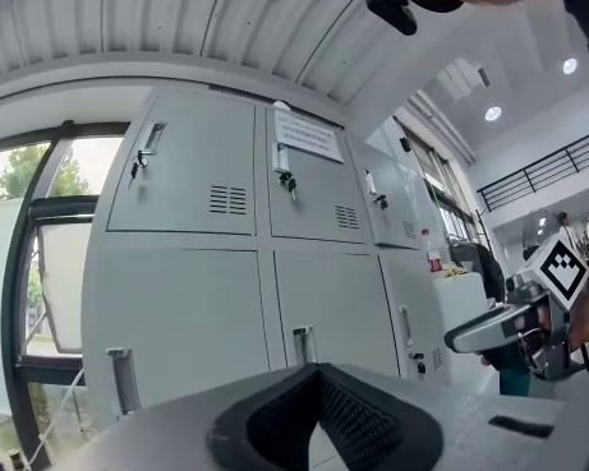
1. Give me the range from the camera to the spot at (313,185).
491 millimetres
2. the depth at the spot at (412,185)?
989 millimetres
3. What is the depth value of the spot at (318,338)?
325 millimetres
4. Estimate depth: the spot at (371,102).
1432 millimetres
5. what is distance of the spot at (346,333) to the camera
352 millimetres
